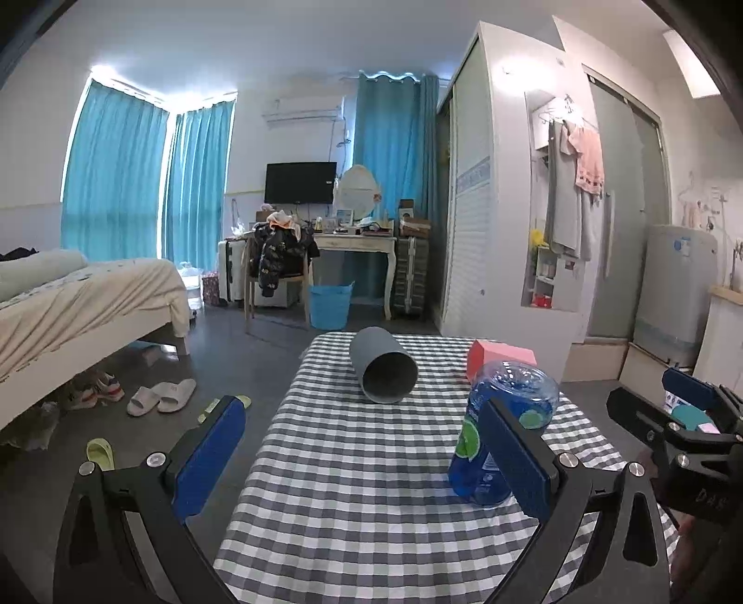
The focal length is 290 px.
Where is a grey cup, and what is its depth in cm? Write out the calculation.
Position in the image: (384, 365)
Edge pixels: (354, 335), (405, 397)
Apparent span = sqrt((405 - 354)^2 + (397 - 335)^2) = 80 px
True span: about 10.9 cm
Distance = focal length * true span / apparent span = 290 * 10.9 / 80 = 39.5 cm
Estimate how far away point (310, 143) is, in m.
2.516
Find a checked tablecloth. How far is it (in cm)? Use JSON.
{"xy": [353, 488], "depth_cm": 21.1}
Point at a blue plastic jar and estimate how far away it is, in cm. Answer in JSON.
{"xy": [481, 468], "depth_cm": 17.6}
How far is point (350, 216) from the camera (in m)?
2.608
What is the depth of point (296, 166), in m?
2.541
